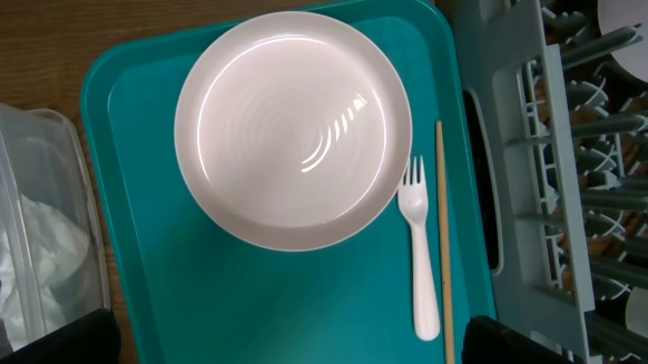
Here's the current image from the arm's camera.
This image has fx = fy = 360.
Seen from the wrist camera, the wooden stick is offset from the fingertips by 5.4 inches to the right.
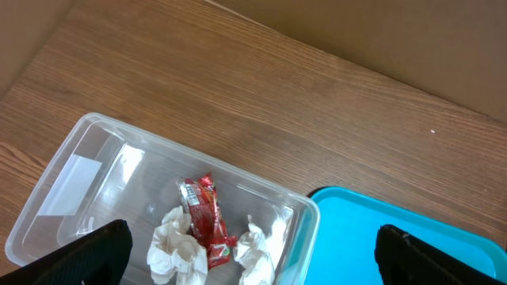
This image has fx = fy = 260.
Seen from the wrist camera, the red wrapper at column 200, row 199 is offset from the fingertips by 3.0 inches to the left.
